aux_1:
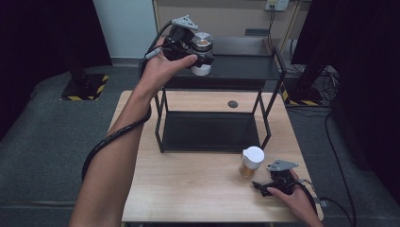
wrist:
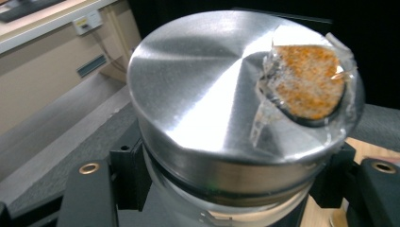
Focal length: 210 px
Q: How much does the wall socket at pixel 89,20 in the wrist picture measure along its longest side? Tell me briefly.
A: Estimated 0.19 meters.
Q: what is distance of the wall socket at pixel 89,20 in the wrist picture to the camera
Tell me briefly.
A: About 1.34 meters from the camera.
